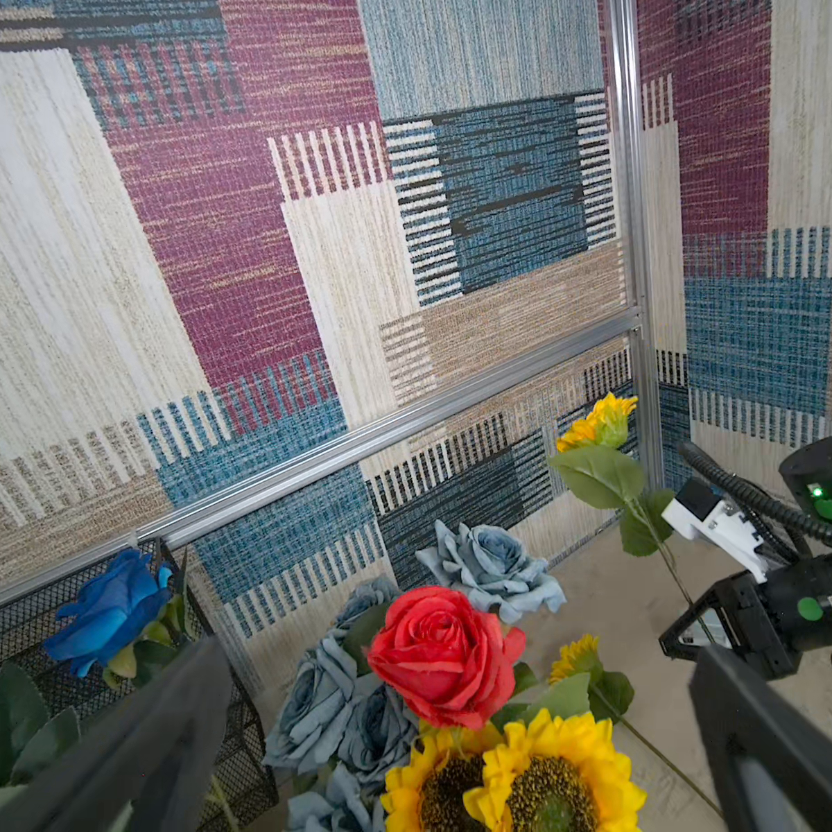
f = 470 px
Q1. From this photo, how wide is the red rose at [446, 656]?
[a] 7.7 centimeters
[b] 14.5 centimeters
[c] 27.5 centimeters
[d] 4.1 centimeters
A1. [a] 7.7 centimeters

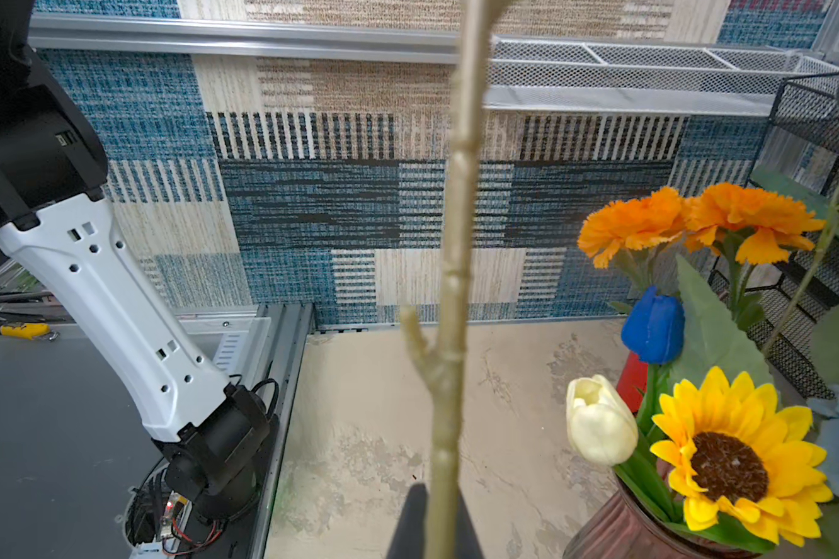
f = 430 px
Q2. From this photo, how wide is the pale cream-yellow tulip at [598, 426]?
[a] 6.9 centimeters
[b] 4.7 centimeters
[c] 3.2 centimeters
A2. [c] 3.2 centimeters

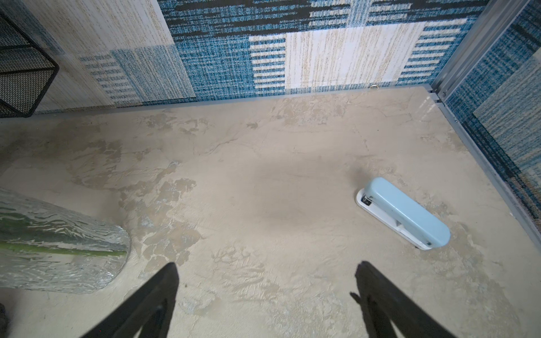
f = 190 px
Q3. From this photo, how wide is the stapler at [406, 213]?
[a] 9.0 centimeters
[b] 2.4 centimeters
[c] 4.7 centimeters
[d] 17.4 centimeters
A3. [c] 4.7 centimeters

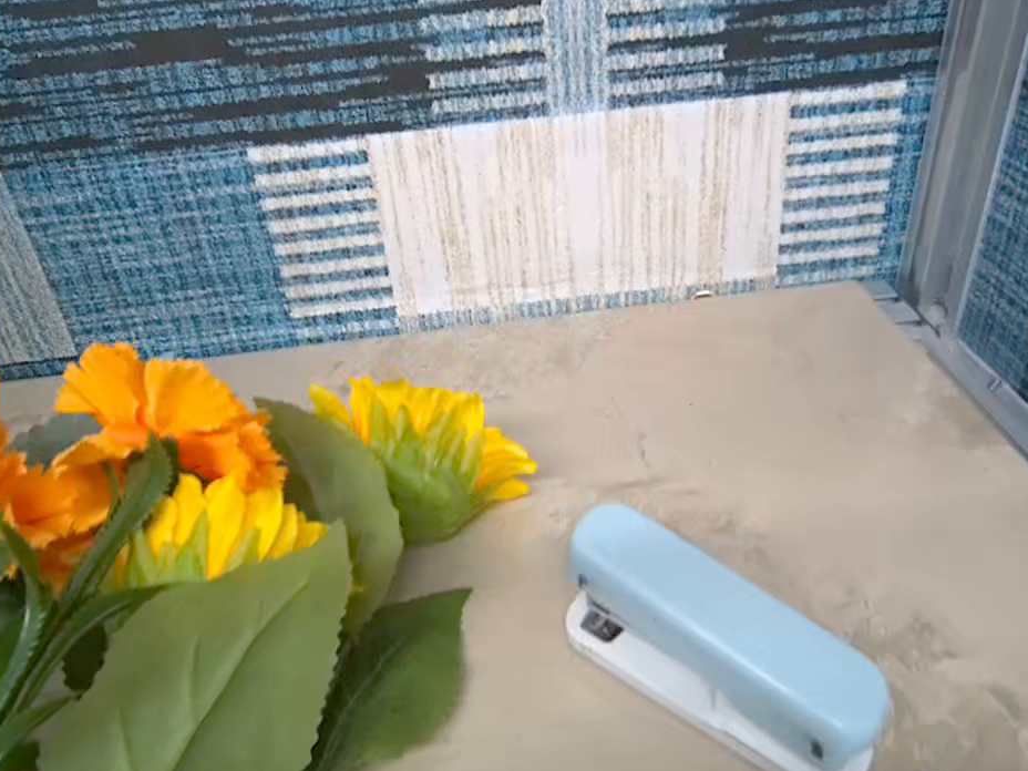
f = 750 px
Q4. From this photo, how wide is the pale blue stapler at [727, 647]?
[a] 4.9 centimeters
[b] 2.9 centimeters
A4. [a] 4.9 centimeters

